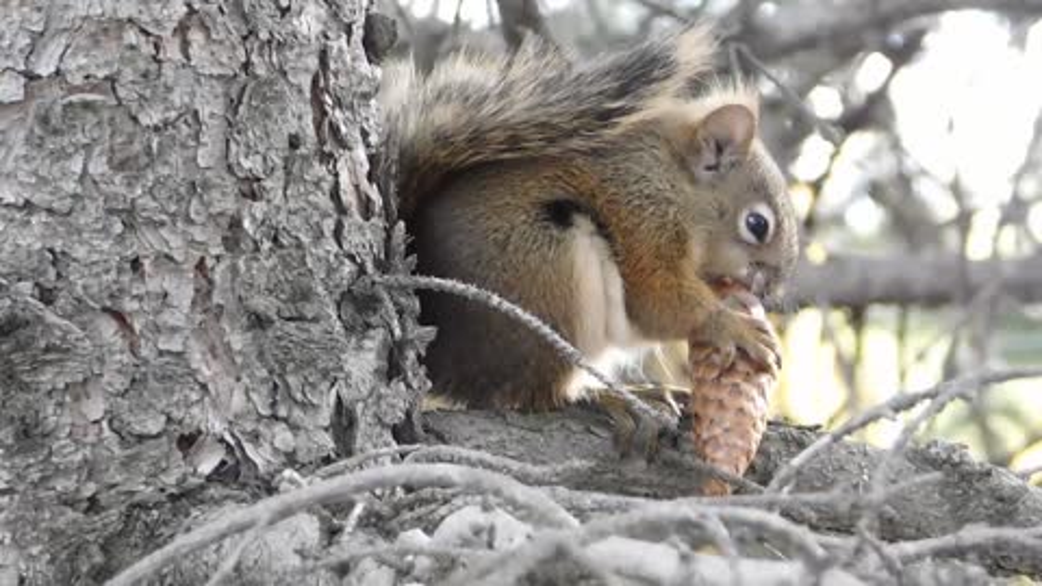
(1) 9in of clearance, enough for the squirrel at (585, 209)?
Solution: Yes
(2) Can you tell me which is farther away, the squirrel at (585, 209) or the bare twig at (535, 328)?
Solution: The squirrel sits farther back.
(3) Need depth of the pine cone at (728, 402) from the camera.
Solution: Its depth is about 87.1cm.
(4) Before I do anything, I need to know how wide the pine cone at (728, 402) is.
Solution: Around 2.5cm, I'd say.
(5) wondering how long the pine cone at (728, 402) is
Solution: Roughly 6.9cm.
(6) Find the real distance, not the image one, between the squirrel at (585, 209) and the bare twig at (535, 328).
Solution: Close to 21.9cm.
